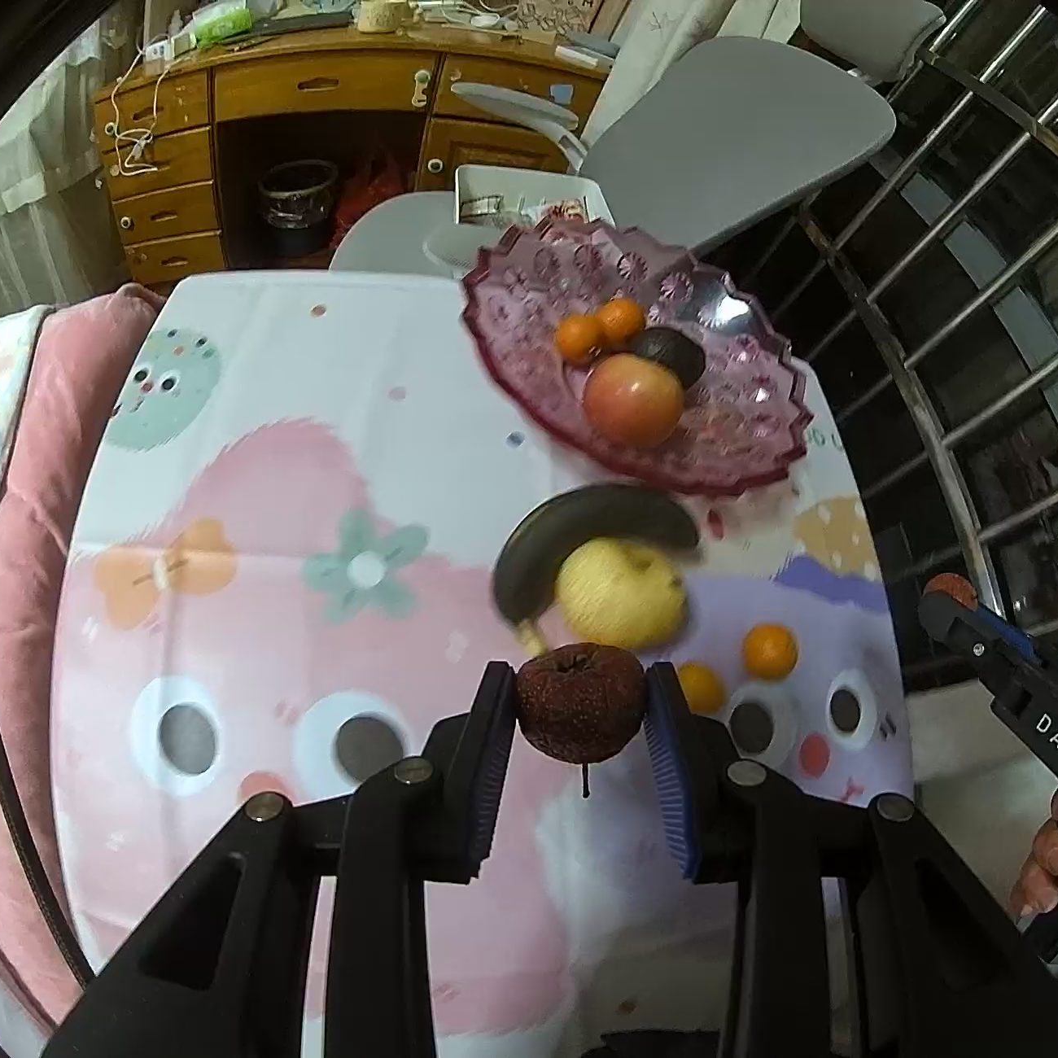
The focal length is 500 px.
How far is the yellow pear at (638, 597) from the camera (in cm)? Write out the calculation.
Real size ≈ 7.5 cm
Edge pixels: (554, 581), (687, 607)
Size in pixels = √((687 - 554)² + (607 - 581)²) = 136 px
Depth = focal length · real size / size in pixels = 500 · 7.5 / 136 = 27.6 cm
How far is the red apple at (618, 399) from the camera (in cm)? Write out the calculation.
Real size ≈ 6.7 cm
Edge pixels: (583, 388), (680, 419)
Size in pixels = √((680 - 583)² + (419 - 388)²) = 102 px
Depth = focal length · real size / size in pixels = 500 · 6.7 / 102 = 32.8 cm
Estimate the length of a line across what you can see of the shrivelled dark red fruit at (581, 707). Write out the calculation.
Real size ≈ 3.1 cm
Edge pixels: (581, 643), (581, 765)
Size in pixels = 765 - 643 = 122 px
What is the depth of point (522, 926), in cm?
22.8
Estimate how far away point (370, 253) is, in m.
0.627
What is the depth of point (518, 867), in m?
0.242
